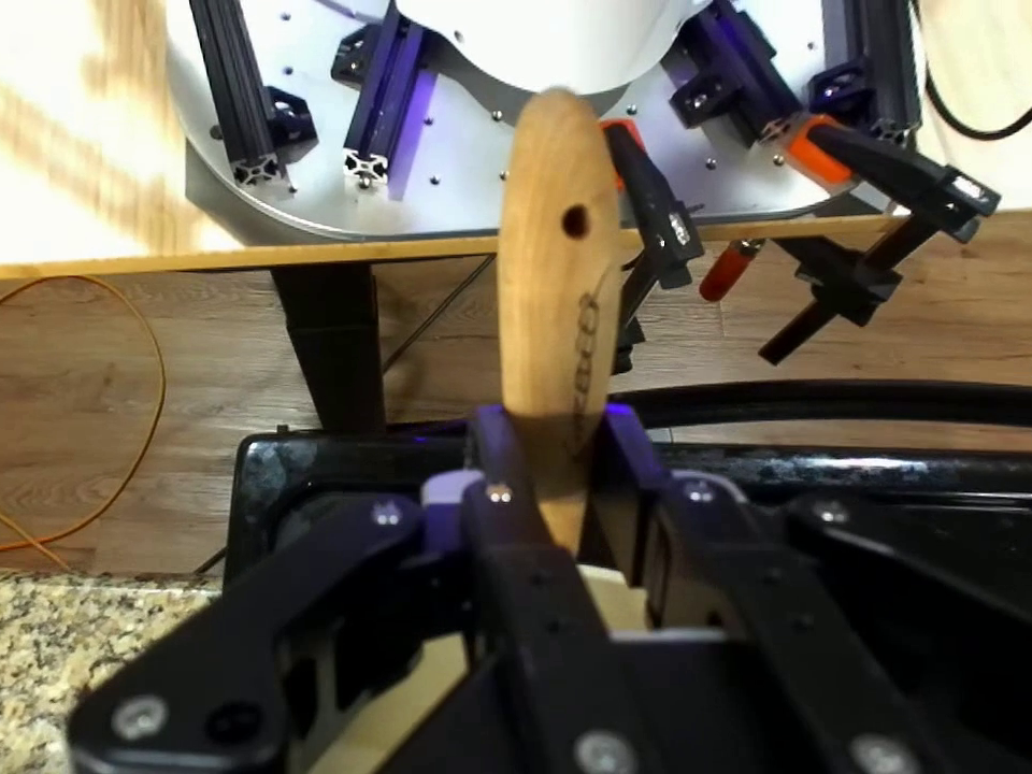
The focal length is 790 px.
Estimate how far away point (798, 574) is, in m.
0.099
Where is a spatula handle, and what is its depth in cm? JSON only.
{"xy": [558, 291], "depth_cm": 15.3}
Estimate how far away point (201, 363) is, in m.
1.373
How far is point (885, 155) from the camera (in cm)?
42.7
